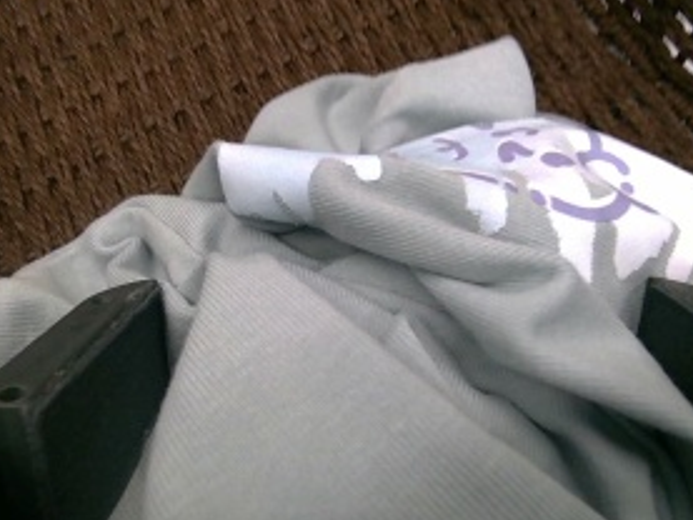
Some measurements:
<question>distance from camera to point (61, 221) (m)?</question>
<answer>About 0.188 m</answer>
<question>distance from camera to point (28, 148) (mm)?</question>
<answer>About 202 mm</answer>
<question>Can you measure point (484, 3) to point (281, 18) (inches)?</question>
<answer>About 3.0 in</answer>
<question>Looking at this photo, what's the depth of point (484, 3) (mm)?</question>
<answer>About 200 mm</answer>
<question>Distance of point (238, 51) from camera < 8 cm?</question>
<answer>No</answer>
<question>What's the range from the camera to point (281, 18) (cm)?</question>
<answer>About 20.9 cm</answer>
